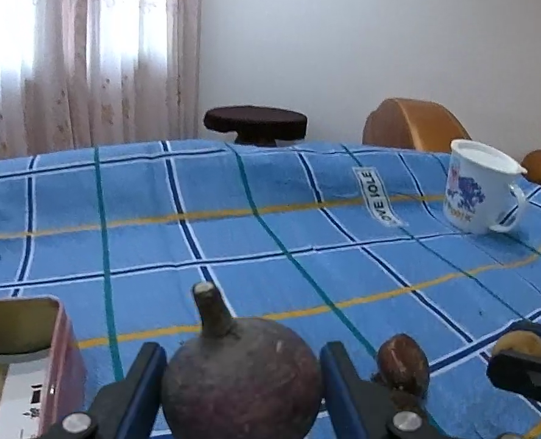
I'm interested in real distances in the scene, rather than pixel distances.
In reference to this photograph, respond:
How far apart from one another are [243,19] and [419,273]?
96.73 inches

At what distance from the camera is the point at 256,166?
16.23 inches

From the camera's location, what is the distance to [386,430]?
0.07 meters

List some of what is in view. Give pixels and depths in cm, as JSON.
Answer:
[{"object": "purple fruit", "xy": [242, 402], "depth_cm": 8.6}, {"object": "tablecloth", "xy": [253, 229], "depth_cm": 36.2}, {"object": "white mug", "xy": [482, 190], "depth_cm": 39.5}]

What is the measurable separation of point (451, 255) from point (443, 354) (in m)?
0.16

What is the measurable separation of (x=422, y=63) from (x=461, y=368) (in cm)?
250.2

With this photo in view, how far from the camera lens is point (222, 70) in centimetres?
244.2

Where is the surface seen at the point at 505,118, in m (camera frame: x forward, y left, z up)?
(2.252, -1.708, 0.770)

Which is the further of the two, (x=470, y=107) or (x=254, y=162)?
(x=470, y=107)

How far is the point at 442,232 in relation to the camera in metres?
0.41

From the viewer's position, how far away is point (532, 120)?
2.22 metres

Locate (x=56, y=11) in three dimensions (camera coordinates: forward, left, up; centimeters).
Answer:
(102.3, 74.0, 77.5)

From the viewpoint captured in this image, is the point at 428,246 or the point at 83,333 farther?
the point at 428,246

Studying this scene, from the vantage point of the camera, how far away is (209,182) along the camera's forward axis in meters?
0.39

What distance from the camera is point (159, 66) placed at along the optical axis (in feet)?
6.37

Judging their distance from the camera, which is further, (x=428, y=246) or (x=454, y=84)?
(x=454, y=84)

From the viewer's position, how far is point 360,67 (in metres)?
2.32

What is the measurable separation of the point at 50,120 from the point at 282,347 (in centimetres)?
141.0
